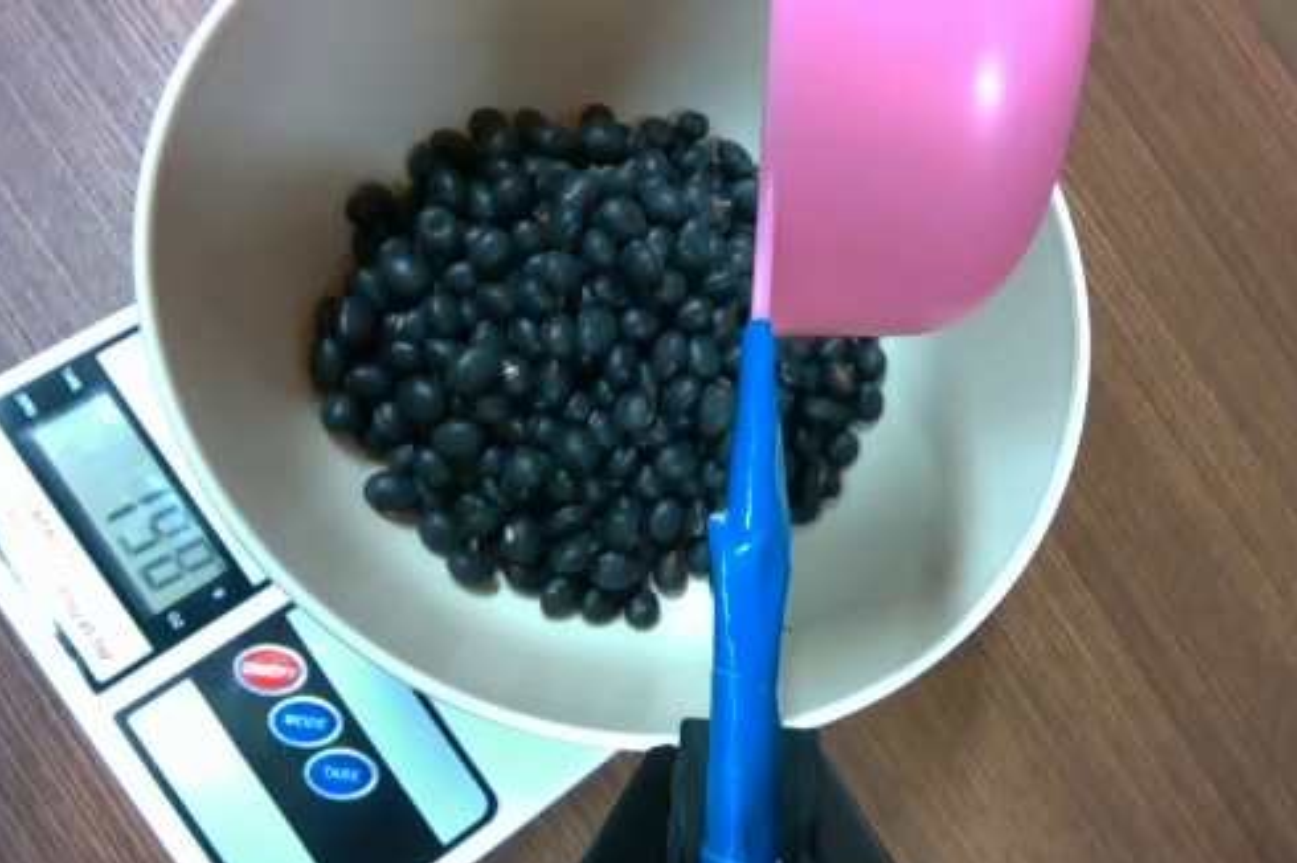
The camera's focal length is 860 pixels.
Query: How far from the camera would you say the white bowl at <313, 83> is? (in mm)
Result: 164
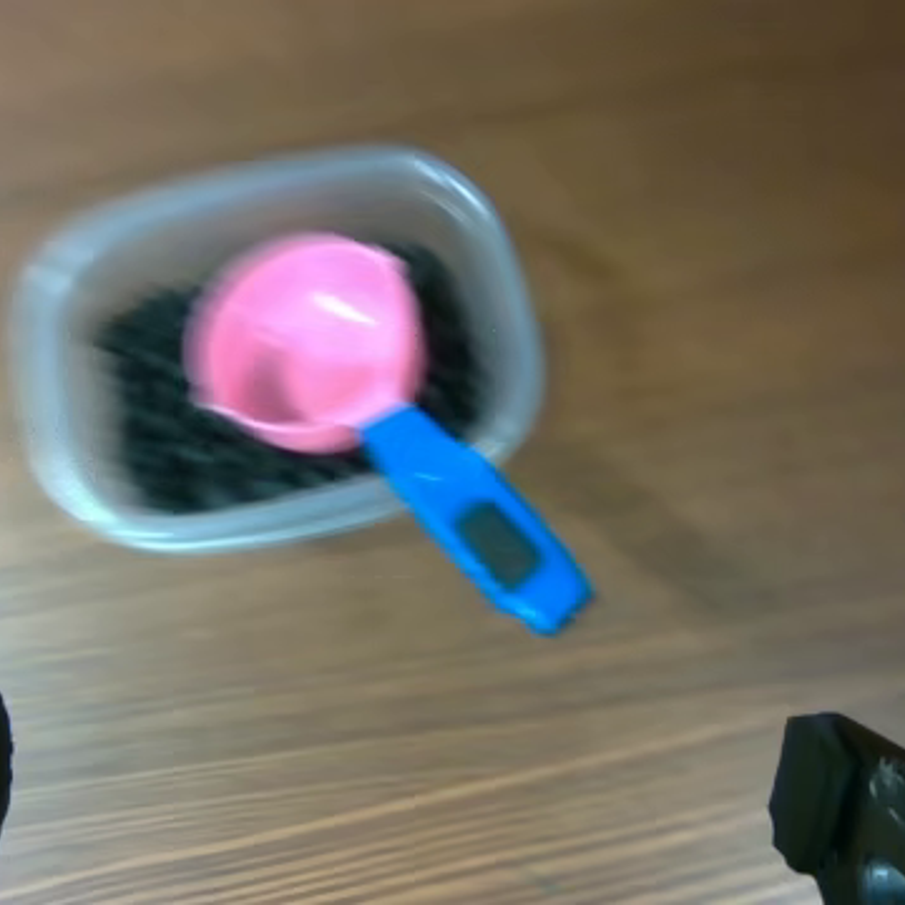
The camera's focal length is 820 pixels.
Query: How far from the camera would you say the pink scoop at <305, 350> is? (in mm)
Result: 299
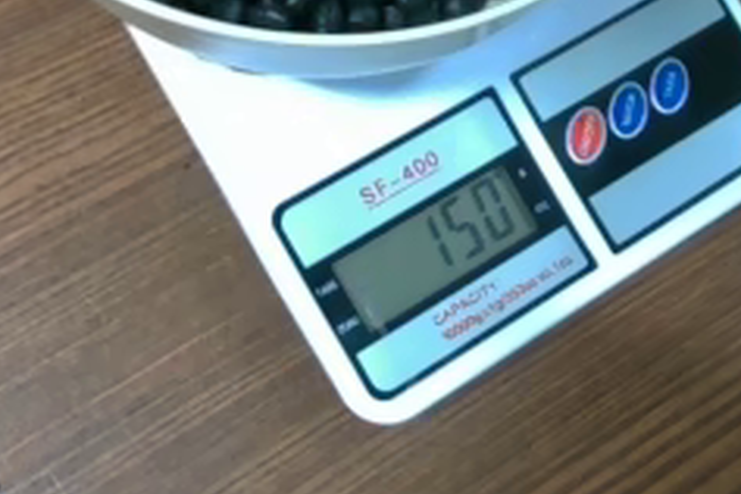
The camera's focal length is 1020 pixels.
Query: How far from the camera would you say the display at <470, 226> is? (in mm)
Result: 265
